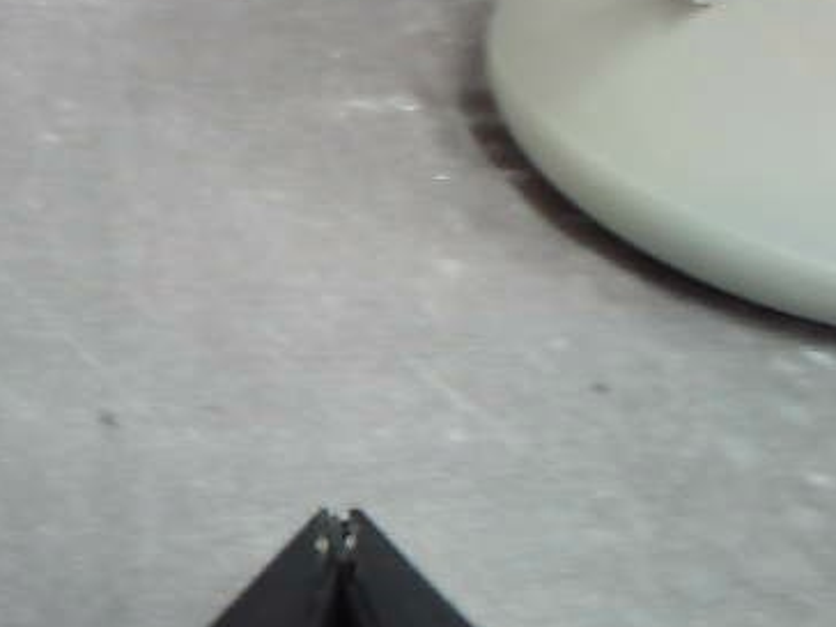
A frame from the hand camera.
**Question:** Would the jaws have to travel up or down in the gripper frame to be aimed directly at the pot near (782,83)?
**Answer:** up

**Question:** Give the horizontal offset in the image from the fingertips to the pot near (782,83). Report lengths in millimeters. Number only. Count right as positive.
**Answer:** 124

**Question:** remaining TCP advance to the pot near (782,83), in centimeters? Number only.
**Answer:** 18.5

